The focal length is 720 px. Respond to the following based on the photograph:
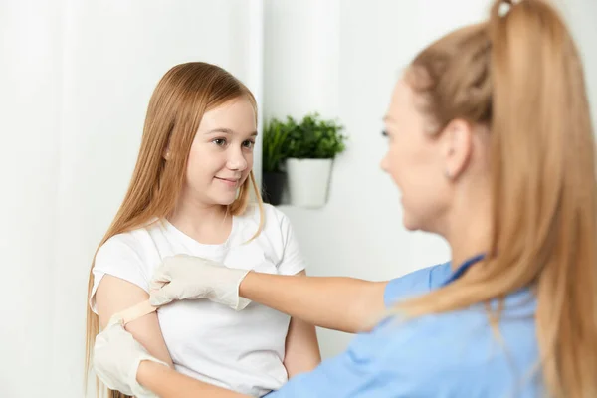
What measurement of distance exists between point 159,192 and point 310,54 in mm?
1150

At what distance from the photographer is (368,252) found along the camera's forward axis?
2467 millimetres

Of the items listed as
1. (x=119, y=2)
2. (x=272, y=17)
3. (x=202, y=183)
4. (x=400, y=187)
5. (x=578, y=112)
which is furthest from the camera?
(x=272, y=17)

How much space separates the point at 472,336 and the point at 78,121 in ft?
3.80

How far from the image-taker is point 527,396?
33.5 inches

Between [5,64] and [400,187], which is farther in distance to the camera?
[5,64]

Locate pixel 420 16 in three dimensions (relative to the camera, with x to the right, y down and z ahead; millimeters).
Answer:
(394, -590, 2336)

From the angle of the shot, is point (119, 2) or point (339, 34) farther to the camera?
point (339, 34)

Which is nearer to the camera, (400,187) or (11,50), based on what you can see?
(400,187)

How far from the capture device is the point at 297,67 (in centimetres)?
248

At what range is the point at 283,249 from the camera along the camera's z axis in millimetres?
1582

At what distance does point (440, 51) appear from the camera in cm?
92

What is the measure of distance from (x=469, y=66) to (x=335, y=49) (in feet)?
5.35

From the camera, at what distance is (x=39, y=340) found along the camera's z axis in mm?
1678

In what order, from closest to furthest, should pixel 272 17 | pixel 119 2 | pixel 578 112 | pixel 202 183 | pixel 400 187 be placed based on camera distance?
pixel 578 112 < pixel 400 187 < pixel 202 183 < pixel 119 2 < pixel 272 17

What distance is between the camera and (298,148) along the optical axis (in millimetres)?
2336

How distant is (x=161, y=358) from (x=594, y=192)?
2.71 ft

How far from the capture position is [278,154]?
232cm

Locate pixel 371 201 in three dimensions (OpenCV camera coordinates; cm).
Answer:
(25, 1, 246)

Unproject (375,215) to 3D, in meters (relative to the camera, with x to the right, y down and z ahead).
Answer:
(0.26, 0.06, 2.47)

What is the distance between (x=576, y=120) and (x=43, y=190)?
1226 millimetres

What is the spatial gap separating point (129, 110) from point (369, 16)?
101 centimetres

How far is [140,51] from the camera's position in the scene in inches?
70.5
